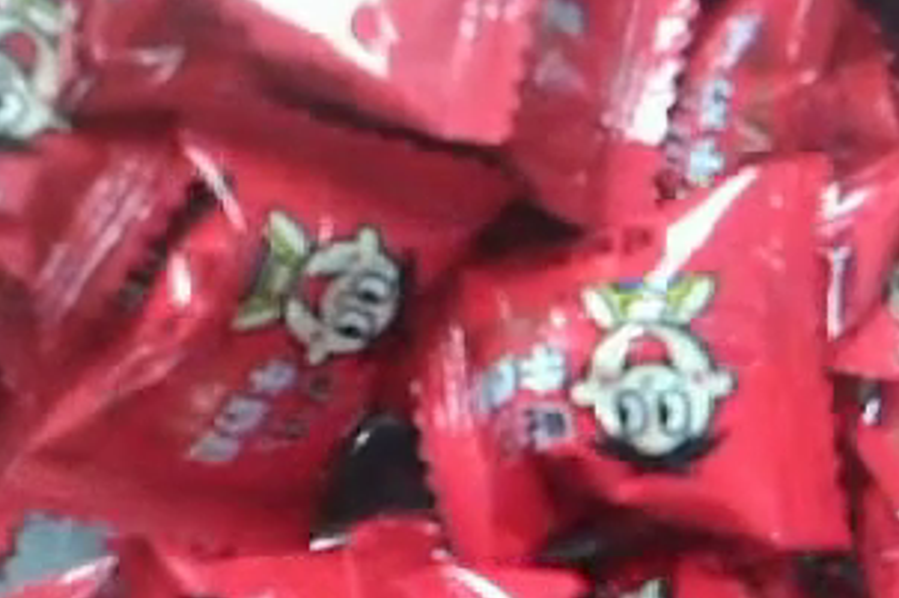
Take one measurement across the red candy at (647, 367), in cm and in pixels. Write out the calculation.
True span ≈ 3.5 cm
Edge pixels: (424, 384), (819, 354)
Span in the image = √((819 − 424)² + (384 − 354)²) = 396 px
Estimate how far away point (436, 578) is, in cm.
11.6
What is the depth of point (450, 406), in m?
0.128
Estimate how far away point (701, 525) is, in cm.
11.9
